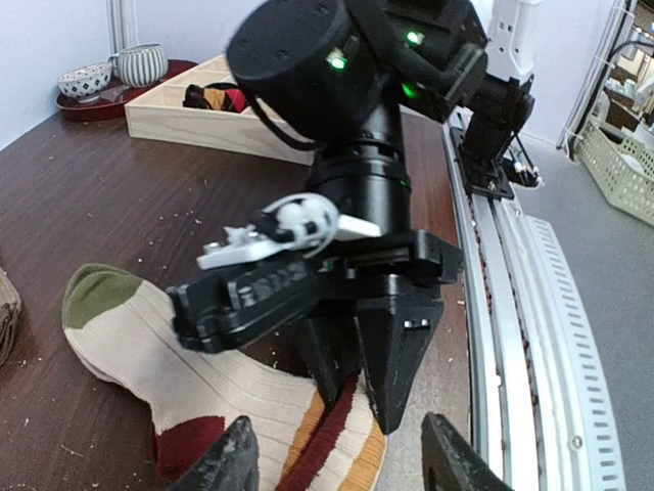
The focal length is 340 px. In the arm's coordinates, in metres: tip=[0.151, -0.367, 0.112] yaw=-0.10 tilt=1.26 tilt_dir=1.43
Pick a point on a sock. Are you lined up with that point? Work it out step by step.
Sock: pixel (117, 314)
Where the gripper would land, going straight down: (322, 472)
Gap right in the image ≈ -0.147 m
Gap up in the image ≈ 0.088 m
Image right, in the arm's axes = (cos(yaw), sin(yaw)) = (cos(-0.10), sin(-0.10)) = (0.995, -0.100)
Image up, in the arm's axes = (-sin(yaw), cos(yaw)) = (0.100, 0.995)
Move = gap right × image right + gap up × image up = -0.147 × (0.995, -0.100) + 0.088 × (0.100, 0.995) = (-0.137, 0.102) m
New position = tip + move = (0.151, -0.367) + (-0.137, 0.102) = (0.014, -0.265) m
Distance to move = √((-0.137)² + 0.102²) = 0.171 m
Lined up (within 0.02 m)? 0.171 ≥ 0.02, so no
